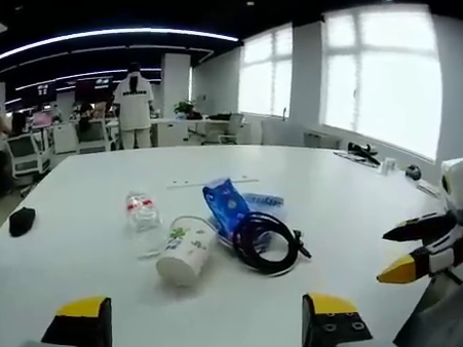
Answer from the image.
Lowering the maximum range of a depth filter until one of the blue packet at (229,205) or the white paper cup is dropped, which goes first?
the blue packet
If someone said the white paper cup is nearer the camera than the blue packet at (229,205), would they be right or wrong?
right
